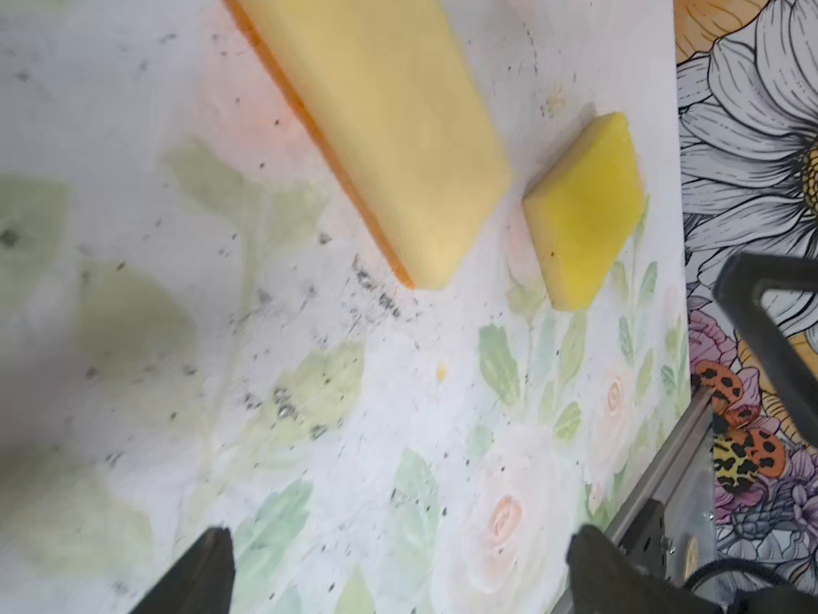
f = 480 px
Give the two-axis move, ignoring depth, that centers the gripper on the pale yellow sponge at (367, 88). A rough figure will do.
left: 0 inches; up: 3 inches
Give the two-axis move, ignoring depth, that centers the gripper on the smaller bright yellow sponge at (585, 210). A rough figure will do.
right: 4 inches; up: 0 inches
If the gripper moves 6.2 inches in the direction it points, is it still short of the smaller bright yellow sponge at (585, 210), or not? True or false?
true
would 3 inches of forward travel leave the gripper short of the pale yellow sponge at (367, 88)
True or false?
true
